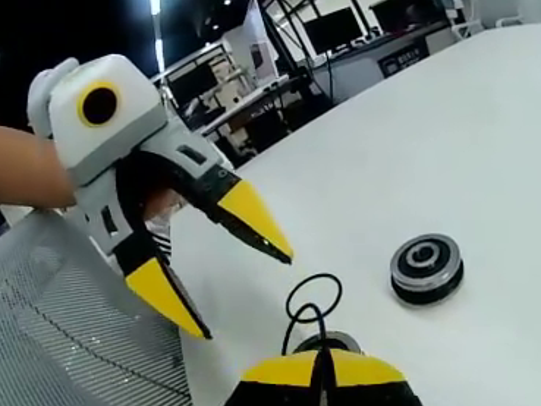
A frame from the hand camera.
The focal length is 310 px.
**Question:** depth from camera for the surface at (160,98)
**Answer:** around 0.190 m

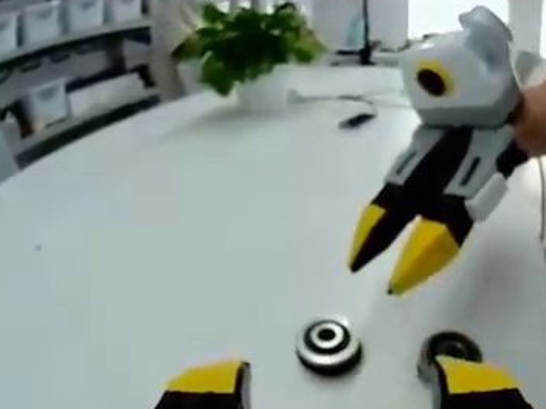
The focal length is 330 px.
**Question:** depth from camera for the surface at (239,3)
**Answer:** around 3.025 m

